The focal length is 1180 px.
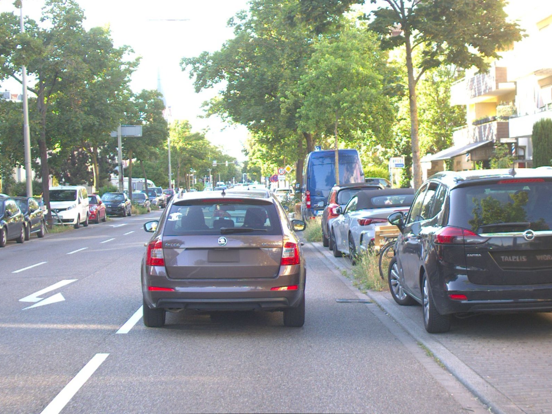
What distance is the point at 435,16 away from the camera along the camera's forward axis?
18550mm

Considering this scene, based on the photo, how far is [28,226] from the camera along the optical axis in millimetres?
36947

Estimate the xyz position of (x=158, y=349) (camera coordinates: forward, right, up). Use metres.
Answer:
(10.95, -1.09, -1.31)

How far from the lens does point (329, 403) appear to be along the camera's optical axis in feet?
27.3

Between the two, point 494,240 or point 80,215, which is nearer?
point 494,240

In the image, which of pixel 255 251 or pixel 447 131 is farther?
pixel 447 131

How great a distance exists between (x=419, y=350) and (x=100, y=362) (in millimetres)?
3024

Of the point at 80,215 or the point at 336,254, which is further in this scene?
the point at 80,215

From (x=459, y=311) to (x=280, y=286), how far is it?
5.65 feet

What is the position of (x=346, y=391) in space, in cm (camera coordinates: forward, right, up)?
(881, 52, -136)

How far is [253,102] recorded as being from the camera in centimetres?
5304

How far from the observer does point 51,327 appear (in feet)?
41.5

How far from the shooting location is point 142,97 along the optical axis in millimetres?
64970

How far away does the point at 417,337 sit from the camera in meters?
12.0

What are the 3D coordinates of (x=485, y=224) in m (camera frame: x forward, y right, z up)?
(11.25, 2.00, -0.17)

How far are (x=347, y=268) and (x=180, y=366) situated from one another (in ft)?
40.7

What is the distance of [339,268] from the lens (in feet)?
72.7

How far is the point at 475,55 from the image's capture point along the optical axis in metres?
18.2

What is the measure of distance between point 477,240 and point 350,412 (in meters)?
3.68

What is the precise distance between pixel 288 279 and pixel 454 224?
5.50ft

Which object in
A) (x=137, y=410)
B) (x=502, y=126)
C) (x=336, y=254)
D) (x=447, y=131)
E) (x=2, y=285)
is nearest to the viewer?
(x=137, y=410)

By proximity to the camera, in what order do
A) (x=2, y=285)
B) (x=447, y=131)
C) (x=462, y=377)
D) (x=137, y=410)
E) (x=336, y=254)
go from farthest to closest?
(x=447, y=131) → (x=336, y=254) → (x=2, y=285) → (x=462, y=377) → (x=137, y=410)

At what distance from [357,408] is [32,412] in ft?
7.25
